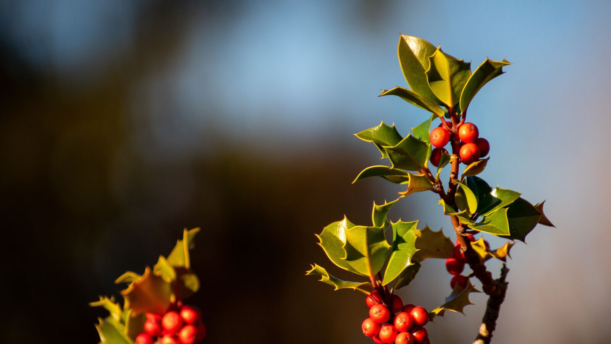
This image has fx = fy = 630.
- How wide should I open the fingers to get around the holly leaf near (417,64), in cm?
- 1.9 cm
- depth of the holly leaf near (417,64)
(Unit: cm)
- 29.3 cm
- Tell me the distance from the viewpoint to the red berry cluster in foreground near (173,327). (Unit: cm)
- 24.1 cm
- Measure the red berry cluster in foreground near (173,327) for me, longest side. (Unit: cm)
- 2.6 cm
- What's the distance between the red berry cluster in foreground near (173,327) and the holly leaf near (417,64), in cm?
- 15.9 cm
